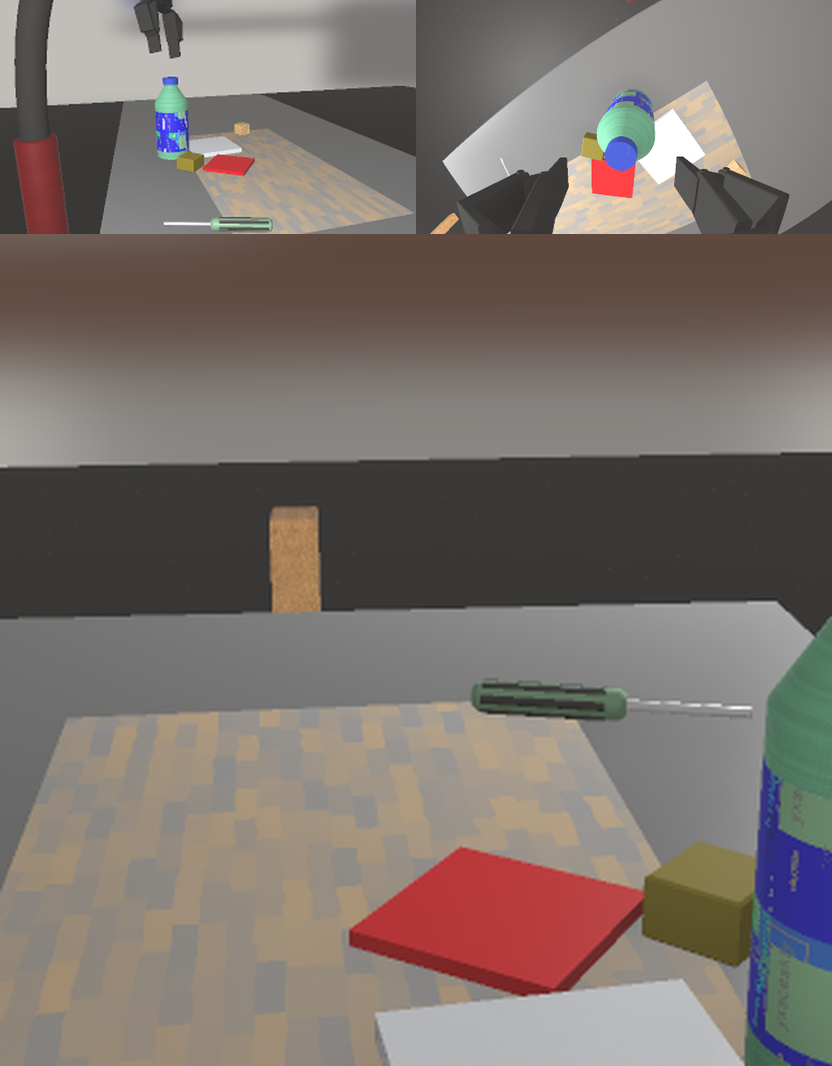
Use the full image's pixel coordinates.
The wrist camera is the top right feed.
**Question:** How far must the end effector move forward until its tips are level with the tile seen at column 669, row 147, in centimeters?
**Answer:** 19.1 cm.

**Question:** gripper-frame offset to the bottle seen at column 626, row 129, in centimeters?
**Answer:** 0.8 cm right; 2.0 cm up; 6.5 cm forward.

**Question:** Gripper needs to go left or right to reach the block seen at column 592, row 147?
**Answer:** Left.

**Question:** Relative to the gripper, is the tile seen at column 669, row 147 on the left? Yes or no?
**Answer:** No.

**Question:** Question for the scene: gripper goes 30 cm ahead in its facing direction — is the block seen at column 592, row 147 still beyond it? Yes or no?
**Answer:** No.

